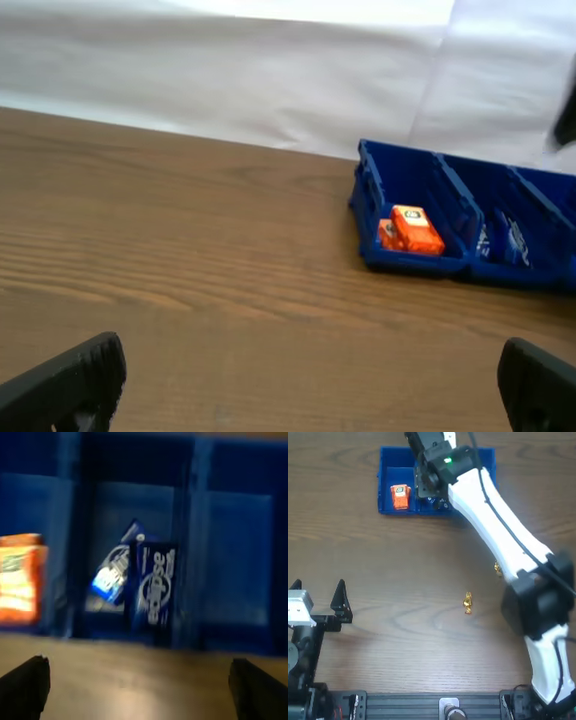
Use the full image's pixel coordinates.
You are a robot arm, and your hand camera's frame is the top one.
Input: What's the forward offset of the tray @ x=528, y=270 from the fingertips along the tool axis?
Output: 10 inches
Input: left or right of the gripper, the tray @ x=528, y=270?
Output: right
